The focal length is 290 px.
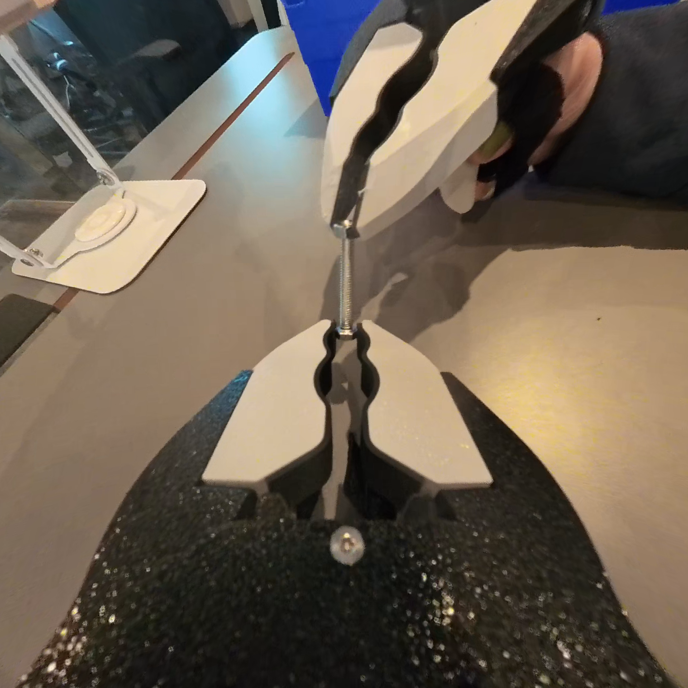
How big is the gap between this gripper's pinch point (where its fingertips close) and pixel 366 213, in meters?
0.058

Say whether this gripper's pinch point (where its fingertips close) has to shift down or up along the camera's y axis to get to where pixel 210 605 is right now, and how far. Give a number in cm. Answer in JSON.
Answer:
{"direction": "down", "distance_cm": 4.8}

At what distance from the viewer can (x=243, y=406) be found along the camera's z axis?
8.2 centimetres

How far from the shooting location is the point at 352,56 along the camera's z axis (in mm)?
126

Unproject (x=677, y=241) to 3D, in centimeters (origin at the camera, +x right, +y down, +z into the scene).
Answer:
(18.6, -5.7, 16.1)

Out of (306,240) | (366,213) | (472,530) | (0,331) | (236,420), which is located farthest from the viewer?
(0,331)

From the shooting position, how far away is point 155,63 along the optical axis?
1.997ft

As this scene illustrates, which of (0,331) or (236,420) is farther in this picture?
(0,331)

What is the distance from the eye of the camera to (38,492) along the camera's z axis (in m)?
0.185

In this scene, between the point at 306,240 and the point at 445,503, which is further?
the point at 306,240

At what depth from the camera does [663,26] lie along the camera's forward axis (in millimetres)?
135

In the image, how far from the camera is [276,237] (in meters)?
0.256

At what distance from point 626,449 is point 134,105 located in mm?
1246

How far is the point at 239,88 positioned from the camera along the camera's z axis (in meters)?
0.473

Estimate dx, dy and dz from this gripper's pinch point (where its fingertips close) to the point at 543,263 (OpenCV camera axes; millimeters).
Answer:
(120, -40, 32)

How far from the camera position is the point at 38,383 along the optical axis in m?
0.237

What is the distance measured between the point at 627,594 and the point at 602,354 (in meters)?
0.097

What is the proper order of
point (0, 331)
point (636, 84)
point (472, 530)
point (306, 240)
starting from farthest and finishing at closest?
point (0, 331) > point (306, 240) > point (636, 84) > point (472, 530)

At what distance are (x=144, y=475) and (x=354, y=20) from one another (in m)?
0.360

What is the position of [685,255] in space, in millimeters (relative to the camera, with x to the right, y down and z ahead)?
(184, -48, 156)

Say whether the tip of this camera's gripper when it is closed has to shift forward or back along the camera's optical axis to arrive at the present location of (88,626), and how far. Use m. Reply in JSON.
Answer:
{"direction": "back", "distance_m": 0.101}

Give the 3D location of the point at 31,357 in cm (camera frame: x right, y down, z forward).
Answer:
(-27.9, 1.2, 25.8)

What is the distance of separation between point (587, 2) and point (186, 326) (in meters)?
0.257

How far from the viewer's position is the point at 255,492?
0.062 metres

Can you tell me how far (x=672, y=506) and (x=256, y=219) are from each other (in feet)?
1.060

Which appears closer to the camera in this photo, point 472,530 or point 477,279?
point 472,530

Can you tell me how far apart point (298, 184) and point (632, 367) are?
0.954 feet
